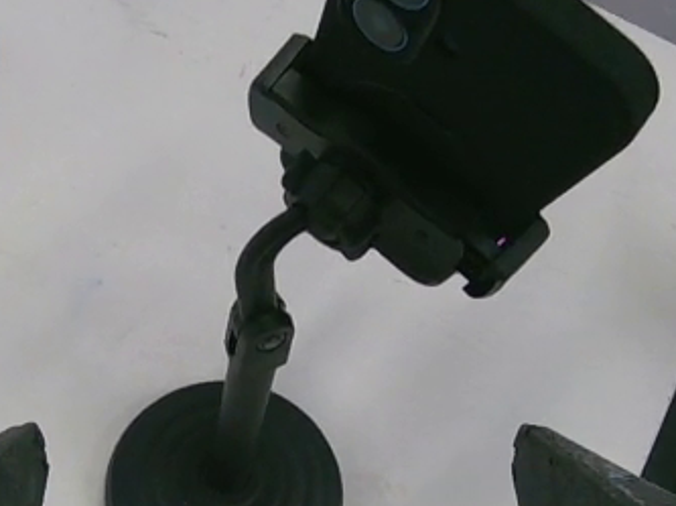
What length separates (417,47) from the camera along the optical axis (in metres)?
0.188

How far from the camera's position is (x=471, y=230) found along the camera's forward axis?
0.724 ft

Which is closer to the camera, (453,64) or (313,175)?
(453,64)

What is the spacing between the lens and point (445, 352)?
448mm

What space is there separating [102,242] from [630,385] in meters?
0.313

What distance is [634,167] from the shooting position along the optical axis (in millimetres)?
586

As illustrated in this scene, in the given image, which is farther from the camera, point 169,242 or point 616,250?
point 616,250

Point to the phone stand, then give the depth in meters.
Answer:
(226, 496), 0.352 meters

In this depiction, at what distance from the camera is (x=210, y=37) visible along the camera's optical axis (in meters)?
0.589

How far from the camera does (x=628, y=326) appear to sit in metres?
0.489

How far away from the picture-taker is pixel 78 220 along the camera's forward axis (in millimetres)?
458

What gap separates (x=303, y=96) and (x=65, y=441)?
0.760 feet

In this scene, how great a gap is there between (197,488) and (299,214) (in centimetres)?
18.2

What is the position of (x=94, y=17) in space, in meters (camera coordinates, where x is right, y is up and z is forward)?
(-0.174, 0.167, 0.579)

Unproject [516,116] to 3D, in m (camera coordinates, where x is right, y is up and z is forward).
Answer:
(0.040, 0.030, 0.186)

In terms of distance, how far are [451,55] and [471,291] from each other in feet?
0.244

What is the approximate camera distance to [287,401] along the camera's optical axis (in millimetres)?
396

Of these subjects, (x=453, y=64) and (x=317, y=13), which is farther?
(x=317, y=13)
